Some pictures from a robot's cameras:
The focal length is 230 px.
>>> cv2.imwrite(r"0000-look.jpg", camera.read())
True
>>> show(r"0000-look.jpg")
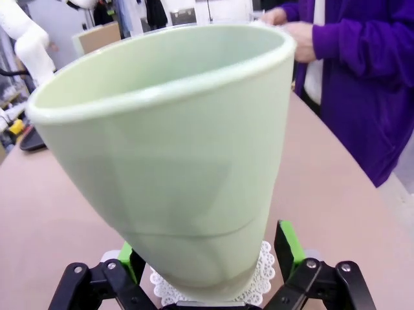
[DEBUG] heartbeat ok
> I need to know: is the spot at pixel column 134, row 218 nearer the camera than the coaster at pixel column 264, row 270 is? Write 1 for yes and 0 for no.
1
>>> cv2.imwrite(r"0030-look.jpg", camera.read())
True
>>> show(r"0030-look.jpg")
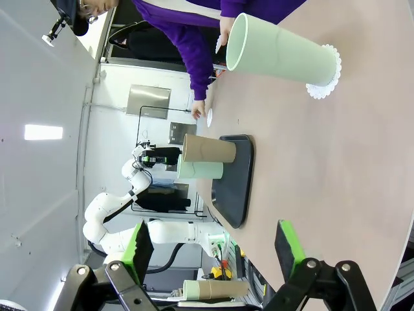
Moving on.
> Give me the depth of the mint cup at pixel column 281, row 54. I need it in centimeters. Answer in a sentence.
I'd say 28.1 centimetres.
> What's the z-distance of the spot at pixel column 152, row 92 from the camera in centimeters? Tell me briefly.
Looks like 441.3 centimetres.
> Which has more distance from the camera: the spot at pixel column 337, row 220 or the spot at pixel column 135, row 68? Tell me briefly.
The spot at pixel column 135, row 68, by depth.
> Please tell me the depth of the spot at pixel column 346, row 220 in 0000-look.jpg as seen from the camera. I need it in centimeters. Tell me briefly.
Depth: 17.6 centimetres.
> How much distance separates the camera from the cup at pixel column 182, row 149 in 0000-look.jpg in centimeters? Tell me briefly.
Approximately 5.2 centimetres.
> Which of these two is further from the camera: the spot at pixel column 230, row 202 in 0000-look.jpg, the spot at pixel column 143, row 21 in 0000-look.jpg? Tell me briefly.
the spot at pixel column 143, row 21 in 0000-look.jpg
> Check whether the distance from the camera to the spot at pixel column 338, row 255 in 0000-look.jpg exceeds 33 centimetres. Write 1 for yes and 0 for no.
0
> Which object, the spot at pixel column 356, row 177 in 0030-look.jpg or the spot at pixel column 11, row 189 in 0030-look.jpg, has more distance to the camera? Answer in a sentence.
The spot at pixel column 11, row 189 in 0030-look.jpg sits farther back.
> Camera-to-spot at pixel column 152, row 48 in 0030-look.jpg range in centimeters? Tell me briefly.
Maybe 224.0 centimetres.
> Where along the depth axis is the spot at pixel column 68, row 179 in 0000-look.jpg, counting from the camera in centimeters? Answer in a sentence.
I'd say 27.8 centimetres.
